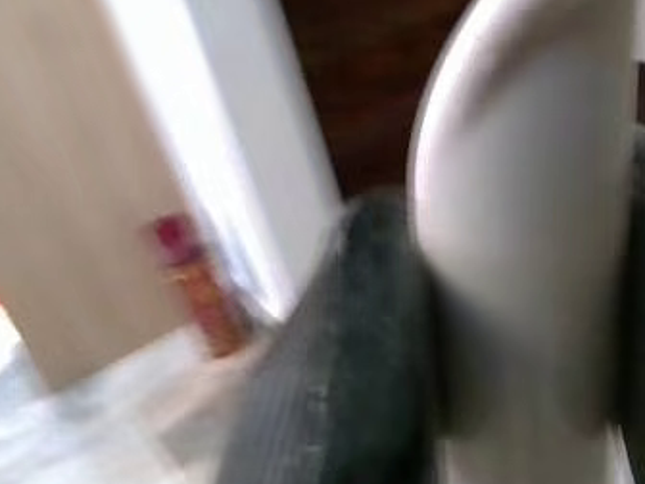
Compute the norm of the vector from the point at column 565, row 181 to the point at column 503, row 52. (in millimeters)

About 13 mm

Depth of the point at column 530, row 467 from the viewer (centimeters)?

About 8.4 cm

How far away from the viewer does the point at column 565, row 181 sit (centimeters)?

About 6.5 cm

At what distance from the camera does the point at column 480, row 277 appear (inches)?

About 2.8 in

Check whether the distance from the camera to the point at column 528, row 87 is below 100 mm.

Yes

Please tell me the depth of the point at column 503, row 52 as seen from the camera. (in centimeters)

About 5.9 cm

